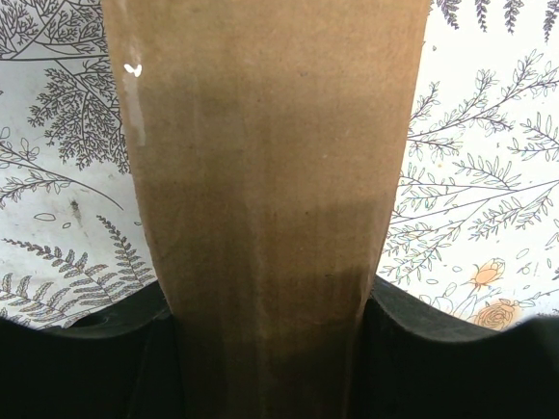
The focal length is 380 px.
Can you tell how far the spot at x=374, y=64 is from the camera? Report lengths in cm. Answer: 7.4
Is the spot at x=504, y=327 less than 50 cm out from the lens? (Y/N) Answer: Y
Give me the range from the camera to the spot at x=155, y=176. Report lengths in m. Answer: 0.079
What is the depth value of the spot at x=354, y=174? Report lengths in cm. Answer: 8.1
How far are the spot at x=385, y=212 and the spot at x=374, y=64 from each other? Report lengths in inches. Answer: 1.4
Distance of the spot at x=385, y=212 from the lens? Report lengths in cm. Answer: 9.1
